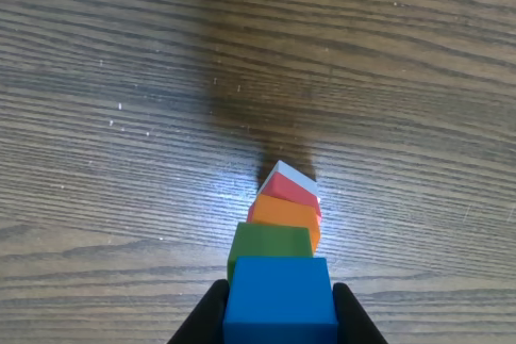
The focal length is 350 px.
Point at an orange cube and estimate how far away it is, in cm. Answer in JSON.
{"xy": [273, 211], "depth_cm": 14.1}
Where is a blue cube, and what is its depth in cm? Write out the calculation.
Location: (281, 315)
Edge pixels: (225, 320), (336, 320)
Span in pixels = 336 - 225 = 111 px
Actual span ≈ 2.4 cm
Distance from the camera = focal length × actual span / span in pixels = 350 × 2.4 / 111 = 7.6 cm
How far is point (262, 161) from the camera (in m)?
0.198
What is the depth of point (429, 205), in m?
0.205
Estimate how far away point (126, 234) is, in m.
0.215
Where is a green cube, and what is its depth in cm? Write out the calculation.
Location: (262, 240)
Edge pixels: (229, 254), (307, 229)
Span in pixels = √((307 - 229)² + (254 - 229)²) = 82 px
Actual span ≈ 2.6 cm
Distance from the camera = focal length × actual span / span in pixels = 350 × 2.6 / 82 = 11.1 cm
